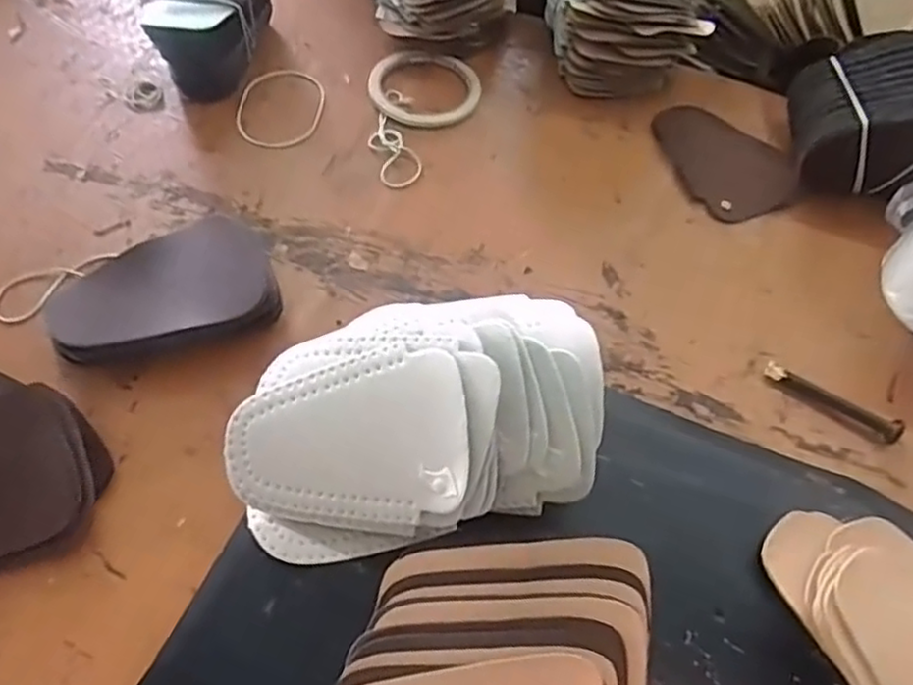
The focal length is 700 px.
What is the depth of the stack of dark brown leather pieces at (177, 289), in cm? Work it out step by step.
Edge pixels: (45, 319), (270, 260)
Physical span ≈ 14.9 cm
Span in pixels = sqrt((270 - 45)^2 + (319 - 260)^2) = 233 px
Distance from the camera = focal length * physical span / span in pixels = 700 * 14.9 / 233 = 44.8 cm
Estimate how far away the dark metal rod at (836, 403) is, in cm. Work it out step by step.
Edge pixels: (765, 367), (901, 435)
Physical span ≈ 9.9 cm
Span in pixels = sqrt((901 - 765)^2 + (435 - 367)^2) = 152 px
Distance from the camera = focal length * physical span / span in pixels = 700 * 9.9 / 152 = 45.6 cm
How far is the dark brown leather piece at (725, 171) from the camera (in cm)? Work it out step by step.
Edge pixels: (651, 120), (796, 197)
Physical span ≈ 13.5 cm
Span in pixels = sqrt((796 - 651)^2 + (197 - 120)^2) = 164 px
Distance from the camera = focal length * physical span / span in pixels = 700 * 13.5 / 164 = 57.6 cm
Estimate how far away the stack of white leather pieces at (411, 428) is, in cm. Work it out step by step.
Edge pixels: (225, 467), (603, 377)
Physical span ≈ 21.4 cm
Span in pixels = sqrt((603 - 225)^2 + (467 - 377)^2) = 389 px
Distance from the camera = focal length * physical span / span in pixels = 700 * 21.4 / 389 = 38.5 cm
